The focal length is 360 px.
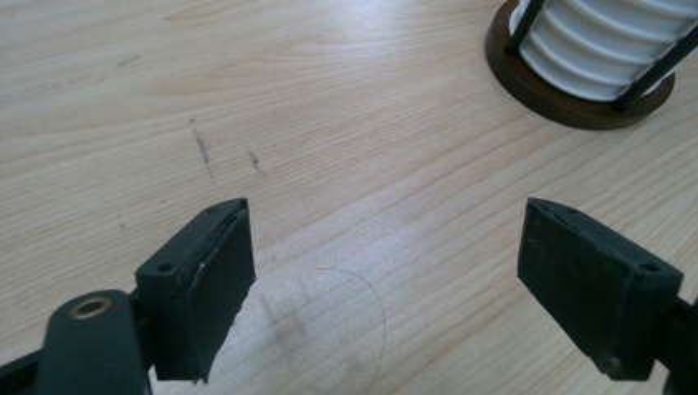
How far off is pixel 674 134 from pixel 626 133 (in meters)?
0.027

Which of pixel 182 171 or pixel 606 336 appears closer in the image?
pixel 606 336

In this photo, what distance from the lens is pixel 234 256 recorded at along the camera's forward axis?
90mm

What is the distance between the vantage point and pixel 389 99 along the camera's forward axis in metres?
0.193

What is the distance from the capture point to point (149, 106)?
7.06 inches

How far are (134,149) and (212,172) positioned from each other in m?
0.040

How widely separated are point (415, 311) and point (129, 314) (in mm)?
107

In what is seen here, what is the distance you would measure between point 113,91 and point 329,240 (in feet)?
0.450

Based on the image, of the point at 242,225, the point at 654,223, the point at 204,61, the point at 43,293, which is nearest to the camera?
the point at 242,225

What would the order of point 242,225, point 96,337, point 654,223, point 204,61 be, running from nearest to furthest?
point 96,337 < point 242,225 < point 654,223 < point 204,61

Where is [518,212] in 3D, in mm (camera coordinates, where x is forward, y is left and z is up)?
(168, -80, -7)

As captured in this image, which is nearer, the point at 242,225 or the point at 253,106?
the point at 242,225

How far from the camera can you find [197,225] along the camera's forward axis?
8.6 centimetres

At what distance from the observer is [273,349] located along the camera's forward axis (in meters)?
0.133

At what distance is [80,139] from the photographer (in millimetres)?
168

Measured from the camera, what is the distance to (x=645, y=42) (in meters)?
0.158

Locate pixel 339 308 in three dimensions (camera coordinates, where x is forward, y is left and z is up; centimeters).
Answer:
(14.2, 0.4, -4.4)

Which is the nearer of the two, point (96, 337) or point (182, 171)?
point (96, 337)

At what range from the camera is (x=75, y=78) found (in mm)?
184

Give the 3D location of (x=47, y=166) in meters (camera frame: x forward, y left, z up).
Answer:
(0.160, 0.137, 0.014)

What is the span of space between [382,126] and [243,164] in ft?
0.237

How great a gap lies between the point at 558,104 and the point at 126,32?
0.242 m

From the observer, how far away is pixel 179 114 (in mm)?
178
